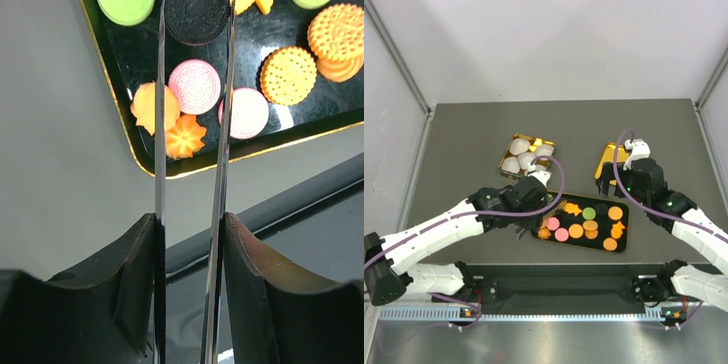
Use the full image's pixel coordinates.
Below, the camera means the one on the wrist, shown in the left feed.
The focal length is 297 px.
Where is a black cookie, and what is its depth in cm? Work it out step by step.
Position in the image: (197, 19)
Edge pixels: (166, 23), (227, 23)
Apparent size = 227 − 166 = 61 px
Real size ≈ 3.4 cm
Depth = focal length × real size ÷ apparent size = 297 × 3.4 ÷ 61 = 16.6 cm
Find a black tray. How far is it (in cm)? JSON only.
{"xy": [282, 34], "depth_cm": 24.9}
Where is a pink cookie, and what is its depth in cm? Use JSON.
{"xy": [194, 85], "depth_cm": 24.8}
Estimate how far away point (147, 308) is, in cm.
11.2
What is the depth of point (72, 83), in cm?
24.9
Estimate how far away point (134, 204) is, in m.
0.291
